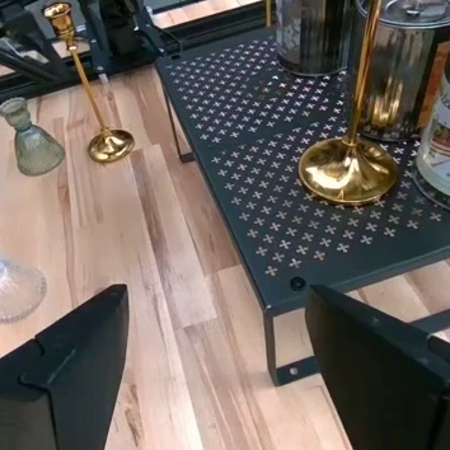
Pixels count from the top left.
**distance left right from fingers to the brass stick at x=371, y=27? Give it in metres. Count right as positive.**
0.089

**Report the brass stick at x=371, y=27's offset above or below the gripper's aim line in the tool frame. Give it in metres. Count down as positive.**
-0.081

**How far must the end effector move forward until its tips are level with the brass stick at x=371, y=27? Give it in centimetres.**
14.8

